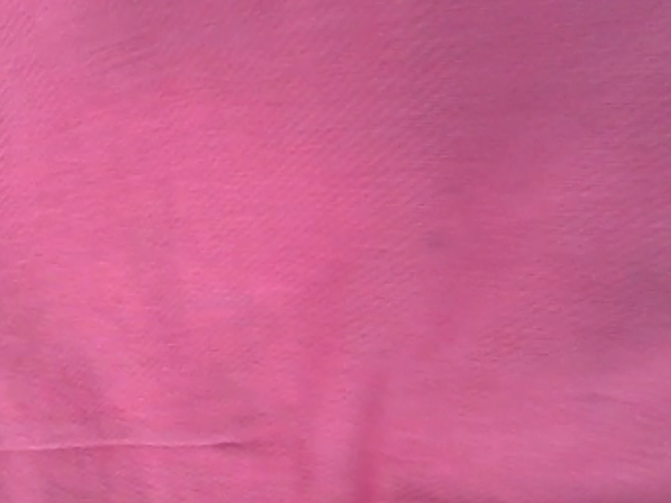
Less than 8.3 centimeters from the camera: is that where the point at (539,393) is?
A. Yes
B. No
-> B
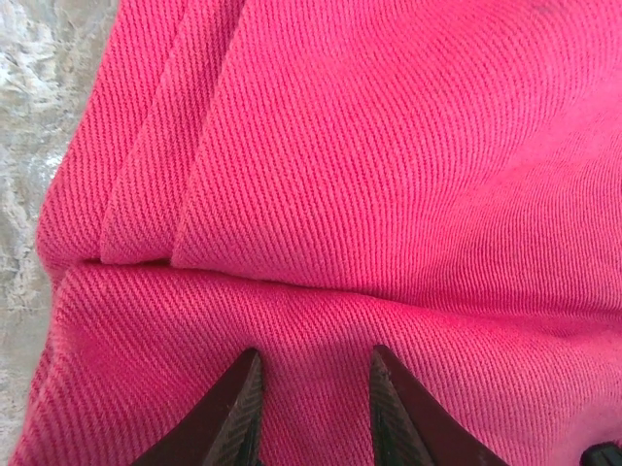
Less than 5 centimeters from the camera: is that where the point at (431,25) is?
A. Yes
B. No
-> B
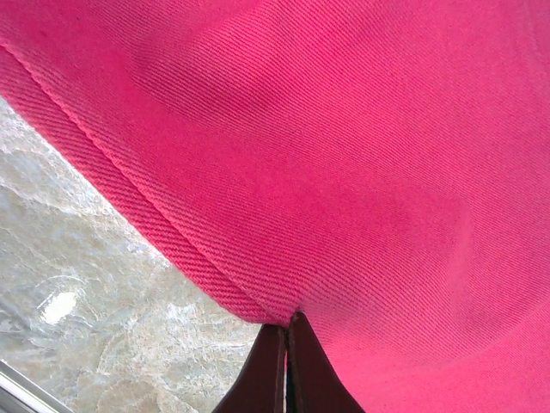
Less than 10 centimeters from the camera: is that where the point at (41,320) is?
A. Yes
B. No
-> B
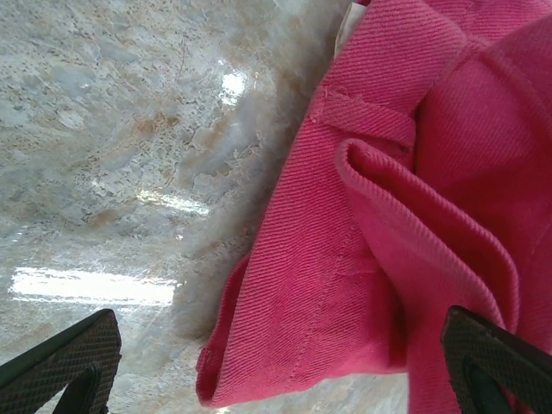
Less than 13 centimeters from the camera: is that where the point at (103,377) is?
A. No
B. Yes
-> B
